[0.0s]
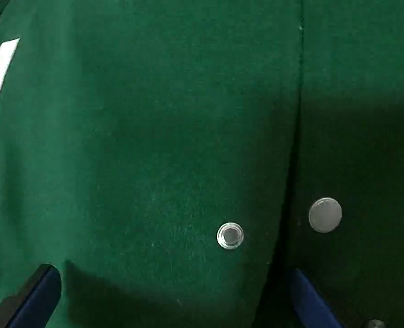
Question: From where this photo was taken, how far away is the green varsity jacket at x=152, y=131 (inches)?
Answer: 4.5in

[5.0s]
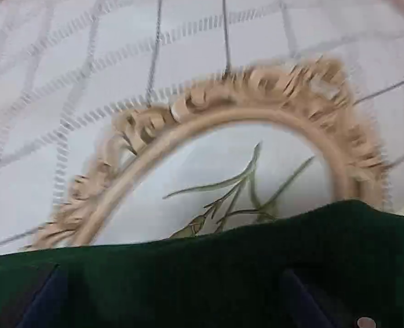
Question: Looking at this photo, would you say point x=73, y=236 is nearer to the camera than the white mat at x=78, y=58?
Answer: Yes

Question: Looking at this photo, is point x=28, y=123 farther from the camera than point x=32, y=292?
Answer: Yes

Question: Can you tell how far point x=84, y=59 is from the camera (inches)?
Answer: 8.4in

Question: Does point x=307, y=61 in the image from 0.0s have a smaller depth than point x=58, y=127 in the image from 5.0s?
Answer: Yes

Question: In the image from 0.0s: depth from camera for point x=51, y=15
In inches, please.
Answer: 5.8in

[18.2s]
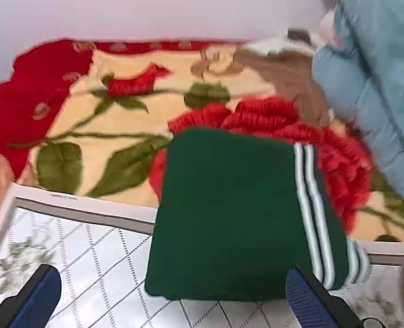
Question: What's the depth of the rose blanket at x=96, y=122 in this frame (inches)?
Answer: 23.9in

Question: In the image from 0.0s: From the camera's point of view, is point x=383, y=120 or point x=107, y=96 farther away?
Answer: Point x=107, y=96

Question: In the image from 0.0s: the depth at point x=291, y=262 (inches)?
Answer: 3.9in

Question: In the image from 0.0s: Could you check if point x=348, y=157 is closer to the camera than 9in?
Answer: Yes

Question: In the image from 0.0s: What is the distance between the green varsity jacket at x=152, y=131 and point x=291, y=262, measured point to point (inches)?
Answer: 3.0in

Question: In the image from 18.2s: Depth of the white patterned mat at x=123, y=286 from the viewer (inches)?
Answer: 14.7in

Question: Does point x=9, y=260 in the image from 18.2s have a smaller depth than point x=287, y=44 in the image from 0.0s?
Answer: No

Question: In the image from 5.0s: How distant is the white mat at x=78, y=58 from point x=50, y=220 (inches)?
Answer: 5.6in

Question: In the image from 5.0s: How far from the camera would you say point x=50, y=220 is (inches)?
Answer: 6.8in

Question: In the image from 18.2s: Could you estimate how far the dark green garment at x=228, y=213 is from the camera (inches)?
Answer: 15.3in

